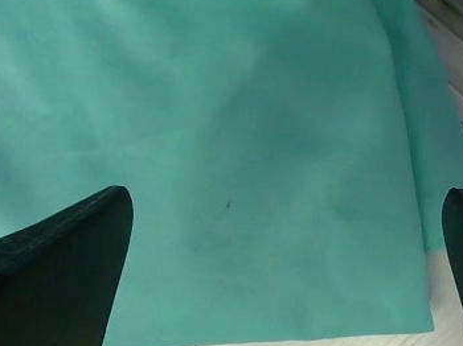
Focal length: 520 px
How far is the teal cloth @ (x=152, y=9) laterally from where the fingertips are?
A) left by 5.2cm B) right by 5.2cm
A)
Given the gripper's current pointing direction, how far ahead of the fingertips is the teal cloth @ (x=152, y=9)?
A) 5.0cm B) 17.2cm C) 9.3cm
C)
